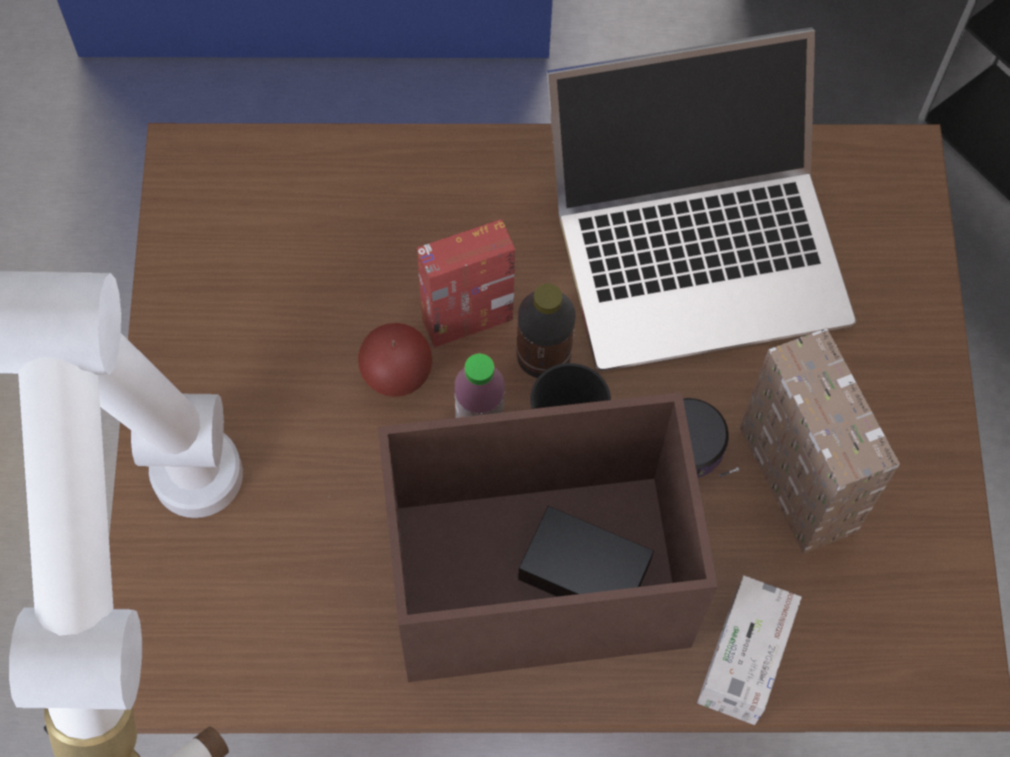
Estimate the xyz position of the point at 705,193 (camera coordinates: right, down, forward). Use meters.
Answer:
(0.236, -0.218, 2.007)

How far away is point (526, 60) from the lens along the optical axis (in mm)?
3187

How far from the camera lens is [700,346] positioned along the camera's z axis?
192.7 centimetres

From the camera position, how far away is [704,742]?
2.675 meters

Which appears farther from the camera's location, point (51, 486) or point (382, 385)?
point (382, 385)

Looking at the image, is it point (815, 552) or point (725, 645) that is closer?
point (725, 645)

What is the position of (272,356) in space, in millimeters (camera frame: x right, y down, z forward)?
(-263, -25, 1929)

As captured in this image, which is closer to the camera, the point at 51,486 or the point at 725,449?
the point at 51,486

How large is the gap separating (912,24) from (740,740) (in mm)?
1415

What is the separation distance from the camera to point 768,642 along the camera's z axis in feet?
5.666

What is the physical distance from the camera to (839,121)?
10.301 ft

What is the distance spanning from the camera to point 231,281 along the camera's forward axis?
196.7 centimetres

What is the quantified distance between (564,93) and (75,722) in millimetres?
924

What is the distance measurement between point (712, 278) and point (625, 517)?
30.6 cm

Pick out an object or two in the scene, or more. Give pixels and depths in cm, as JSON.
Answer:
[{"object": "box", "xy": [581, 558], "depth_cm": 179.0}, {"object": "laptop", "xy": [694, 200], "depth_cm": 200.2}]

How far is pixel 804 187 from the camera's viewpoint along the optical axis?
6.599 feet

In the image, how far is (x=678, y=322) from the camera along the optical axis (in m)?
1.938

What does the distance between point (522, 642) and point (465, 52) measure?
5.625 ft
